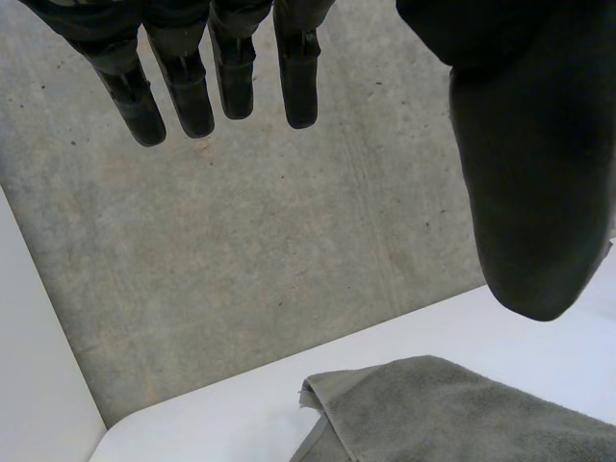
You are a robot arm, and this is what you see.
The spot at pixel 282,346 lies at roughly 0.703 m from the camera.
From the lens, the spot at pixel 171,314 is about 0.665 m away.
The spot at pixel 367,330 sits 0.712 m from the camera.
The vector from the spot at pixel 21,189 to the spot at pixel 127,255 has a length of 0.193 m.
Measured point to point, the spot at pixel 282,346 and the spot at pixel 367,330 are 0.162 m apart.
